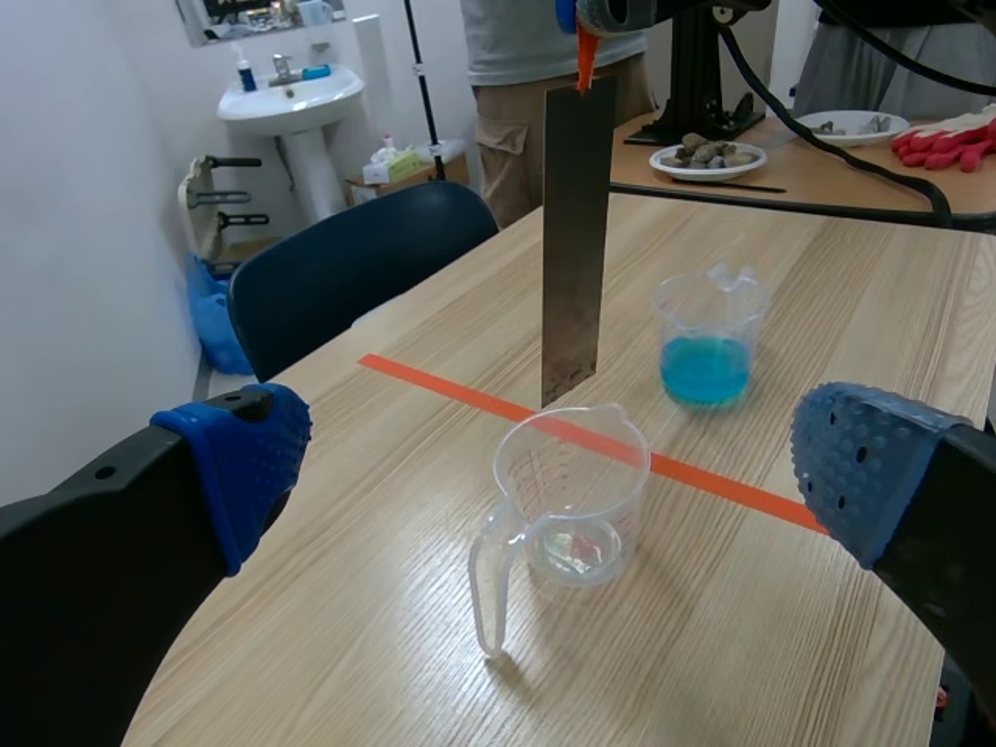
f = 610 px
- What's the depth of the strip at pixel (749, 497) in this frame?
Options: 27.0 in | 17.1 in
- 17.1 in
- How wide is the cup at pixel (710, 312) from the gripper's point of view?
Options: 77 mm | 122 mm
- 77 mm
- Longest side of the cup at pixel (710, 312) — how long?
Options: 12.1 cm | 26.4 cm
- 12.1 cm
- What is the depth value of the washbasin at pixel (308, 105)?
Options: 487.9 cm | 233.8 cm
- 233.8 cm
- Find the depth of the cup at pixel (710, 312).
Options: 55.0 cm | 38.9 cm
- 55.0 cm
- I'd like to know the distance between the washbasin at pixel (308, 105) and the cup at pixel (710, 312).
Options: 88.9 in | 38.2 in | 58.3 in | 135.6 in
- 88.9 in
